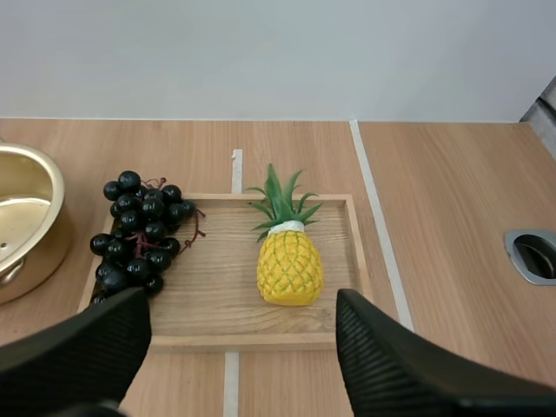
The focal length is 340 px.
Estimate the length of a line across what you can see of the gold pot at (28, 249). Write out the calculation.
Real span ≈ 13.1 cm
Opposite edges: (35, 149), (35, 287)
Span in pixels = 287 − 149 = 138 px
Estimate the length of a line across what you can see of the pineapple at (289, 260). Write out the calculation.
Real span ≈ 10.9 cm
Opposite edges: (283, 190), (294, 305)
Span in pixels = √((294 − 283)² + (305 − 190)²) = 116 px
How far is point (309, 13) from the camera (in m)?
0.36
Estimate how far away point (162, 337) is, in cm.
28.0
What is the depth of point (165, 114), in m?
0.46
